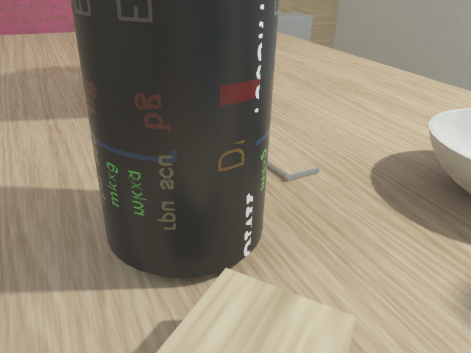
As far as I can tell, the spot at pixel x=174, y=96 is 14 cm from the camera.
As for the spot at pixel x=39, y=137 and the spot at pixel x=98, y=223, the farther away is the spot at pixel x=39, y=137.
As far as I can tell, the spot at pixel x=343, y=178 is 27 cm from the camera.
The spot at pixel x=275, y=129 has a depth from the camera of 34 cm.
The photo places the spot at pixel x=246, y=294 at a depth of 14 cm.
